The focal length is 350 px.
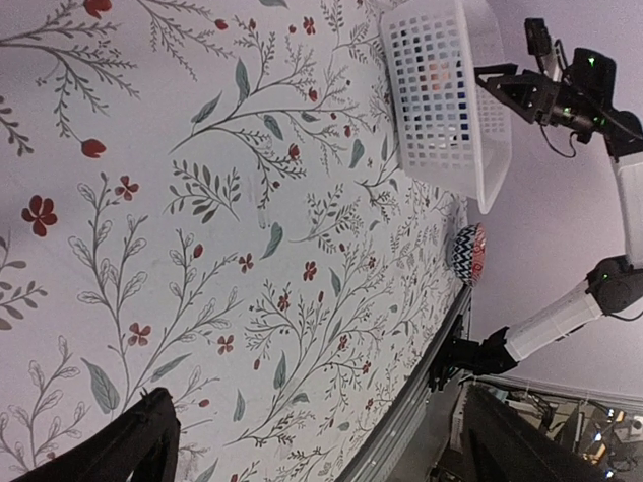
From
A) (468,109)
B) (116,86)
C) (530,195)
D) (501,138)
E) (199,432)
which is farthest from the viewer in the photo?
(530,195)

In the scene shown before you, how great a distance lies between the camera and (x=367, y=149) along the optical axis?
1.092 ft

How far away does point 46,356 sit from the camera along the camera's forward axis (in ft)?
0.389

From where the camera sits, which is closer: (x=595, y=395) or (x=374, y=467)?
(x=374, y=467)

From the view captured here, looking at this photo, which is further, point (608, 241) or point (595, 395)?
point (595, 395)

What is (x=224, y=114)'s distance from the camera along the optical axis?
19.3 cm

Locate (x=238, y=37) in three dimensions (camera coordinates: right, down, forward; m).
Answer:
(-0.053, -0.130, 0.191)

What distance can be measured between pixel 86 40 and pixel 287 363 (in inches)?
10.02

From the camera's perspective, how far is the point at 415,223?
1.495 ft

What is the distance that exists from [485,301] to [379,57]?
68.8 centimetres

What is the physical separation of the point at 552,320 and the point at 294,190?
1.675ft

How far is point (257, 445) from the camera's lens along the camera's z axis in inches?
9.43

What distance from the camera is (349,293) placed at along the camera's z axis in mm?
328

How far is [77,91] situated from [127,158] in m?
0.042

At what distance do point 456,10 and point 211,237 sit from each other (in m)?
0.287

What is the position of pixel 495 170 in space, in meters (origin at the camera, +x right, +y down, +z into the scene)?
(0.250, -0.100, 0.450)

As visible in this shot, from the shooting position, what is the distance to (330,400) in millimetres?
321

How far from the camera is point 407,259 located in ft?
1.450

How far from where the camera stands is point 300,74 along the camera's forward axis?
0.795 ft

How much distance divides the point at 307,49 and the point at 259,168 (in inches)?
4.37

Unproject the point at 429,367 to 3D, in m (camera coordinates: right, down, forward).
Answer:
(0.198, 0.234, 0.589)

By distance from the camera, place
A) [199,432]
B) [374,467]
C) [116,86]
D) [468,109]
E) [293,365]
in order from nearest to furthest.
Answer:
[116,86] < [199,432] < [293,365] < [468,109] < [374,467]
